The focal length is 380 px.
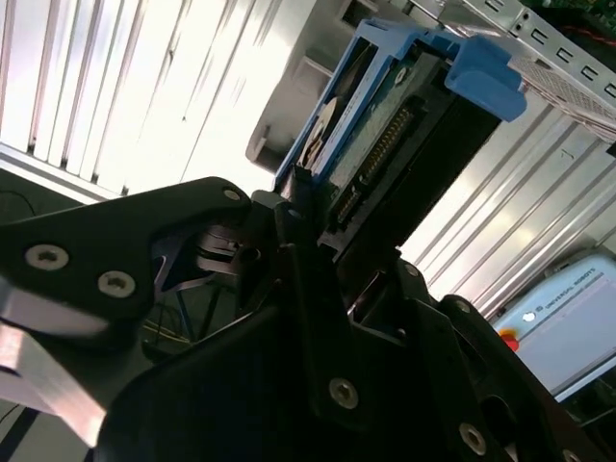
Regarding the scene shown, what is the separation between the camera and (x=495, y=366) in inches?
3.93

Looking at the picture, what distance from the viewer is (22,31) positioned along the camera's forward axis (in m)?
0.401

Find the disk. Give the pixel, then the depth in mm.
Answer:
(385, 135), 110 mm

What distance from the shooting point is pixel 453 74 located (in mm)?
92

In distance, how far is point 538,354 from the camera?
0.585m

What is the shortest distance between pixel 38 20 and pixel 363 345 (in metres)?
0.491

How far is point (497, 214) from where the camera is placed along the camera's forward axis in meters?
0.503

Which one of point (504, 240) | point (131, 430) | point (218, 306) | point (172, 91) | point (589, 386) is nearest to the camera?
point (131, 430)

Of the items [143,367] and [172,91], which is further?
[172,91]

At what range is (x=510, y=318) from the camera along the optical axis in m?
0.545

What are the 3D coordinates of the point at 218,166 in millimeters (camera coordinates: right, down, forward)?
(-110, -79, 476)

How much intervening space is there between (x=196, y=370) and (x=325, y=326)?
0.085 feet

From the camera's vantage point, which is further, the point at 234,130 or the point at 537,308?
the point at 537,308

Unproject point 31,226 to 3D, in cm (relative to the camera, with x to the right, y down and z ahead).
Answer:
(-5.2, 0.0, 7.2)

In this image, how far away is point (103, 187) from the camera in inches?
19.53

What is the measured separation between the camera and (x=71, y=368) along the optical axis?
0.063 metres

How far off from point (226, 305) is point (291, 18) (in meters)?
1.401

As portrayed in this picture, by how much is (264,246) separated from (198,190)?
0.026 metres
